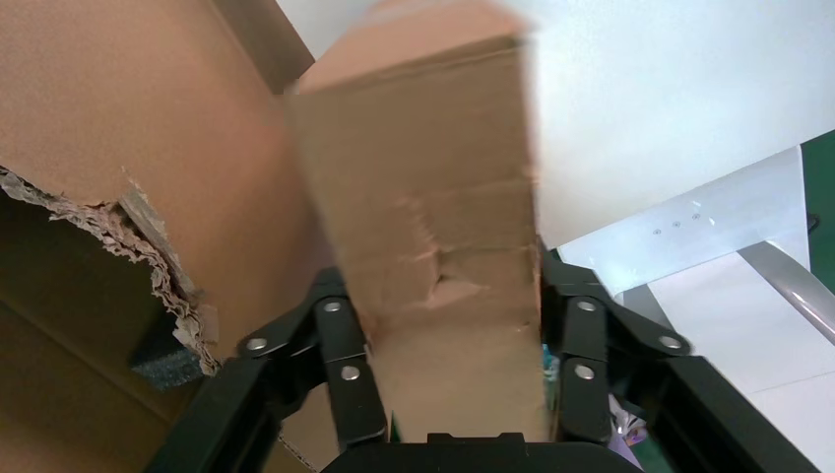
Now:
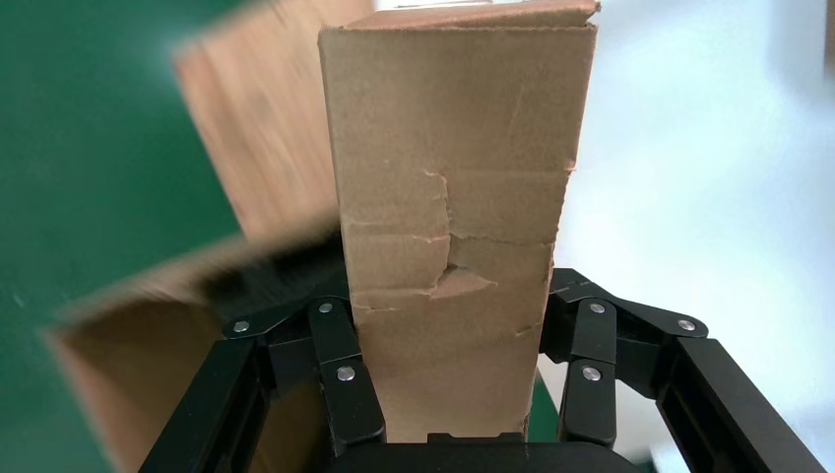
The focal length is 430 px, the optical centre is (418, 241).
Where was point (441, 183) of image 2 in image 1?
moved
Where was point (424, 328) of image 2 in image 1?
moved
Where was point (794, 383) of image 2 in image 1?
[707, 149]
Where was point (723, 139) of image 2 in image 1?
out of view
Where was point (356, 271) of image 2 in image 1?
moved
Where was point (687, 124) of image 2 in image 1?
out of view
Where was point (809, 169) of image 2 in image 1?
out of view
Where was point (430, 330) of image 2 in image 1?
moved
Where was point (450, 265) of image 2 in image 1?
moved
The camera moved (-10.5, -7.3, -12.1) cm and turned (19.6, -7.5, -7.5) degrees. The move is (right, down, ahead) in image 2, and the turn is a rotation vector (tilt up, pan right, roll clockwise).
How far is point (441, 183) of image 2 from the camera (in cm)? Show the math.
Same point in image 1: it moved, so can't triangulate
Depth by eye ≈ 10.2 cm
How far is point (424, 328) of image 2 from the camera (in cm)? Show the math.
Same point in image 1: it moved, so can't triangulate
Depth by eye ≈ 12.3 cm
